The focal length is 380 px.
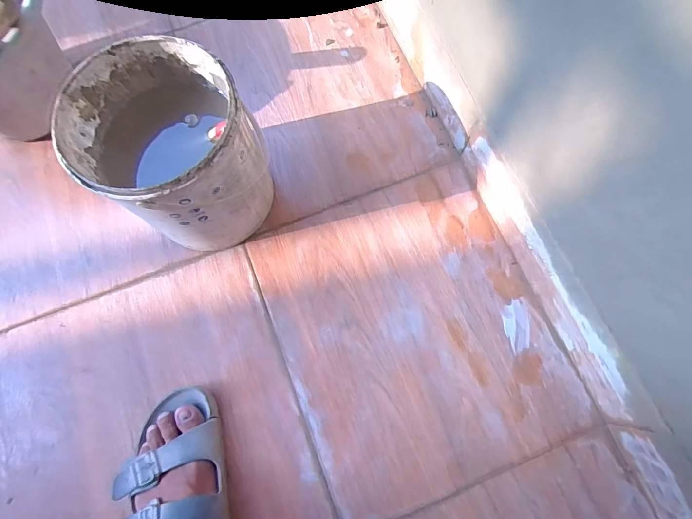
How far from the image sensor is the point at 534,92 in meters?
0.37

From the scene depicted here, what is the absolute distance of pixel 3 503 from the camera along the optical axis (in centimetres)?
45.3

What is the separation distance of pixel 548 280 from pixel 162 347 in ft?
1.64

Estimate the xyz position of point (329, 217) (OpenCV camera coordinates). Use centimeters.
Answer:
(-2.3, -5.9, 53.7)

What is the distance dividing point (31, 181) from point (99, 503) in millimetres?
471

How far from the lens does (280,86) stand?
0.59 metres

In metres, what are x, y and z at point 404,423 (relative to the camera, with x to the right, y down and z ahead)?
(0.072, 0.202, 0.463)

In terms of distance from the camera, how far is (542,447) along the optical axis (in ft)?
1.51

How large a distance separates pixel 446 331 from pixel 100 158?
1.536ft

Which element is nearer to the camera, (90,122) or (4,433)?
(90,122)

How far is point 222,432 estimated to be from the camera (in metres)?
0.45

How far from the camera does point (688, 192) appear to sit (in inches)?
10.26

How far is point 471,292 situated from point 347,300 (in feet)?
0.55

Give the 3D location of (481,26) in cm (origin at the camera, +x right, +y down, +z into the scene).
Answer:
(14.6, -25.1, 40.3)

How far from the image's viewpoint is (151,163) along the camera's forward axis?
48.7 centimetres

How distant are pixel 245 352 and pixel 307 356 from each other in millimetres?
81

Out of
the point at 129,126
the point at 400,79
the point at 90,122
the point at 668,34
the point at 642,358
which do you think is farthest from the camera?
the point at 400,79

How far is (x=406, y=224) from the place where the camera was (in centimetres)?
53.0

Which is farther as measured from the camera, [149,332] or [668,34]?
[149,332]

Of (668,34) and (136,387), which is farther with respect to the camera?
(136,387)

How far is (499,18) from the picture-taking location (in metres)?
0.37

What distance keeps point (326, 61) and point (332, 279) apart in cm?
35.3

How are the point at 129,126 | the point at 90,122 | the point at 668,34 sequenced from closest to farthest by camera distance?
the point at 668,34 < the point at 90,122 < the point at 129,126
